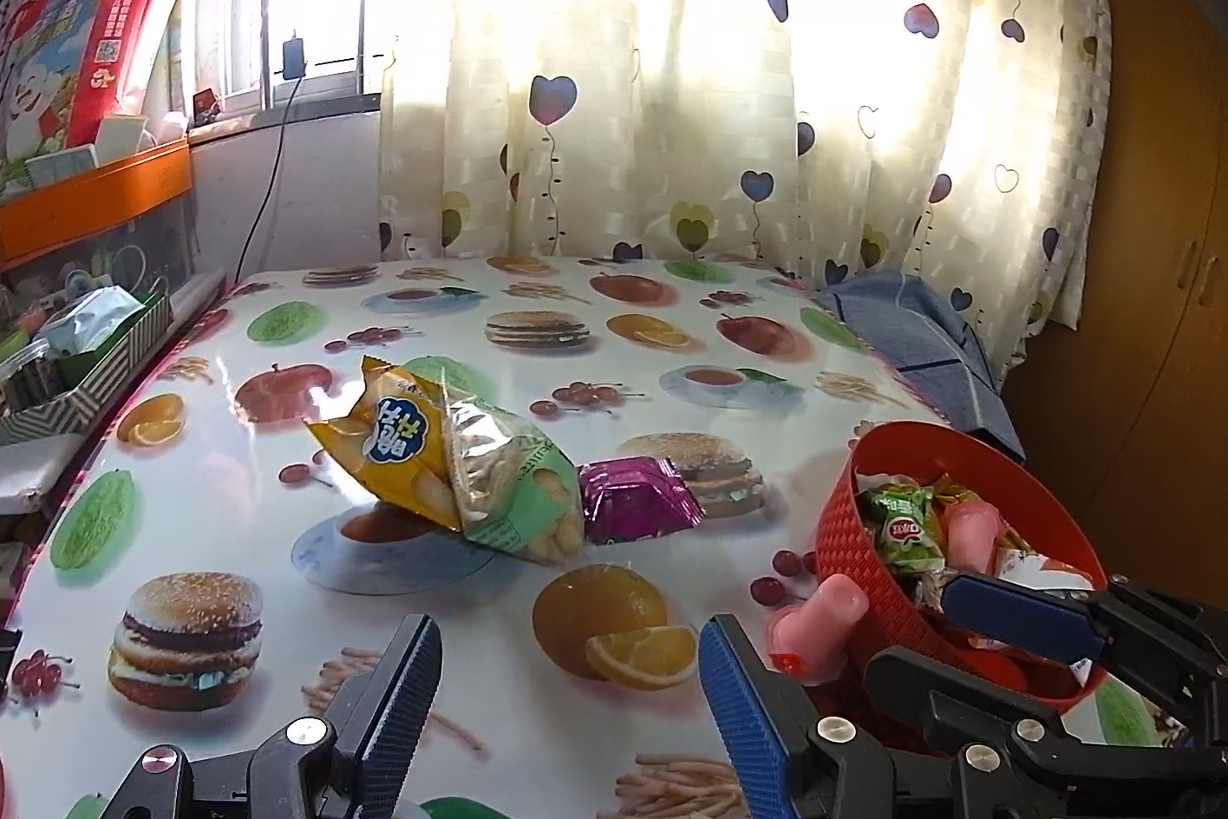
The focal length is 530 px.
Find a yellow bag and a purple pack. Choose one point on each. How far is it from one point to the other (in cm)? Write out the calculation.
Yellow bag: at (388, 437), depth ≈ 25.8 cm
Purple pack: at (639, 502), depth ≈ 26.7 cm
Offset across the image ≈ 13.1 cm
Depth offset = 26.7 - 25.8 = 0.9 cm
Total distance = √(offset across the image² + depth offset²) = √(13.1² + 0.9²) = 13.1 cm
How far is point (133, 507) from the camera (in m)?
0.263
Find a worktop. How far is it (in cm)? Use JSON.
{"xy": [240, 515], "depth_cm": 27.0}
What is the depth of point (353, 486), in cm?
29.7
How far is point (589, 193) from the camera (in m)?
0.590
